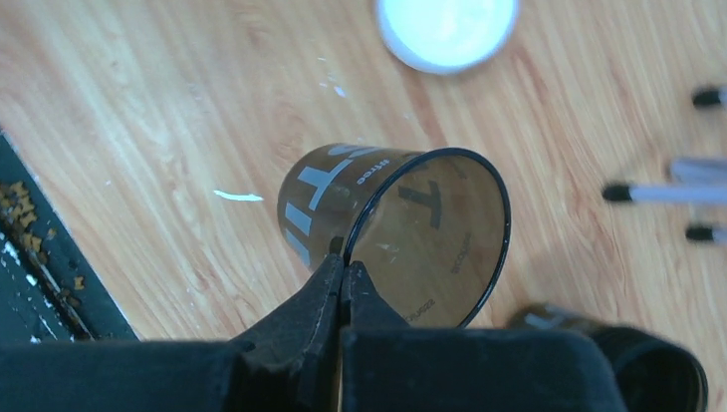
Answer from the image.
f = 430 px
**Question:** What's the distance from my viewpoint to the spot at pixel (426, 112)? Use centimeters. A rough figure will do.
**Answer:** Close to 34 cm.

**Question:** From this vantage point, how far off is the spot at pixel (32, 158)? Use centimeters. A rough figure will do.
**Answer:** Its depth is about 28 cm.

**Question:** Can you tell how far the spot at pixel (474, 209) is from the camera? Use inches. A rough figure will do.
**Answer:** I'd estimate 8 in.

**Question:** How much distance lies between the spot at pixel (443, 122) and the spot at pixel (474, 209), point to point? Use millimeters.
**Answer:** About 162 mm apart.

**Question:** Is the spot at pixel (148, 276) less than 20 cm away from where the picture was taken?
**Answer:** no

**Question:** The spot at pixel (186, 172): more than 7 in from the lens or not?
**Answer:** yes

